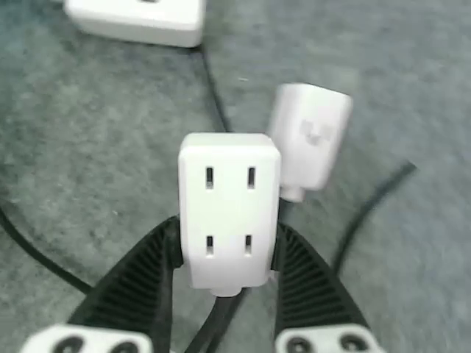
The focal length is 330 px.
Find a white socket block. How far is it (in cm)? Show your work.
Pixel: (228, 170)
Endpoints: (180, 214), (277, 214)
Apparent size = 277 - 180 = 97 px
Actual size ≈ 3.3 cm
Depth = focal length * actual size / apparent size = 330 * 3.3 / 97 = 11.2 cm
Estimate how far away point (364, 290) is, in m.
0.22
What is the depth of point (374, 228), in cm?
21.9
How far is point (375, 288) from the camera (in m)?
0.23
